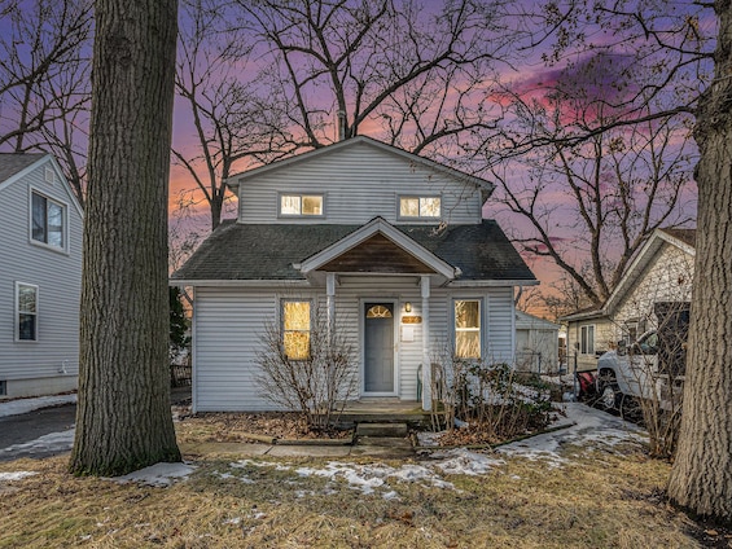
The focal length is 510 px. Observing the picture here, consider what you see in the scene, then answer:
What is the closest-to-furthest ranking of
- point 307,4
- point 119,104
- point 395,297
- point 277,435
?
1. point 119,104
2. point 277,435
3. point 395,297
4. point 307,4

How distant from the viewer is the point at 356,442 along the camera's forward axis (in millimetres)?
7972

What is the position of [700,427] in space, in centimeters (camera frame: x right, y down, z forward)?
(311, 143, 482)

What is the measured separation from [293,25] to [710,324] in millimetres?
20874

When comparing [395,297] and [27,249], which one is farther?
[27,249]

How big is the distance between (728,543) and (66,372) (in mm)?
17309

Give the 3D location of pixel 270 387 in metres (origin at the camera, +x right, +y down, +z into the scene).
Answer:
(-1.81, 2.14, 9.52)

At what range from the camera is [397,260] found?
974 cm

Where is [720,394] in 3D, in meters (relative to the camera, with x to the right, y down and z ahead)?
(3.23, 1.09, 4.72)

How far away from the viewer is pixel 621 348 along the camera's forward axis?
881 centimetres

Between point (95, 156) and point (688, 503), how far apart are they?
6936 mm

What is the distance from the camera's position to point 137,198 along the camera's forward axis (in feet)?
18.3

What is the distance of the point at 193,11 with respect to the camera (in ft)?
70.8

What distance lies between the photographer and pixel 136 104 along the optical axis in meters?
5.60

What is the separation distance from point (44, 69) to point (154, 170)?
19.4 m

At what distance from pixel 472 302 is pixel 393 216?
2990mm

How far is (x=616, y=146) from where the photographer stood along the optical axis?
5952mm

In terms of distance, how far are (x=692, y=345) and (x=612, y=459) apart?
2.64 metres

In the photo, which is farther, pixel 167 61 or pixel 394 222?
pixel 394 222

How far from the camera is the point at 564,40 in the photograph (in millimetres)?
6282

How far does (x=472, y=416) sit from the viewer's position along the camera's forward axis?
8.92 m

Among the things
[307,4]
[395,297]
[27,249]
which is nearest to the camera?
[395,297]
